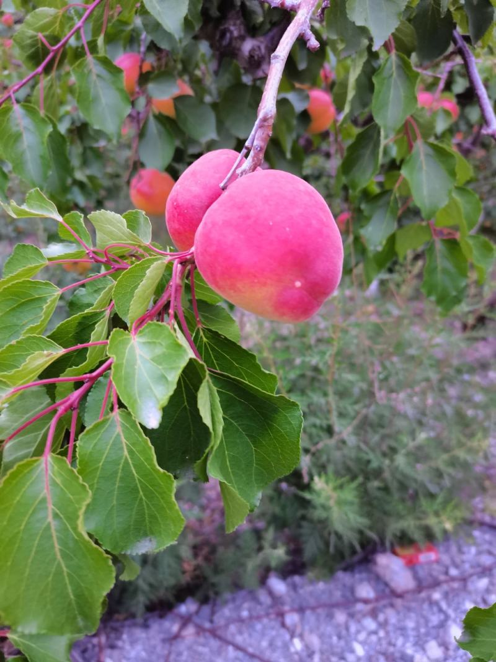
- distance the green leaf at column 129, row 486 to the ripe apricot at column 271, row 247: 9.6 cm
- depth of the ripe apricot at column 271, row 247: 26.0 cm
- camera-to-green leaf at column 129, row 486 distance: 24.9 cm
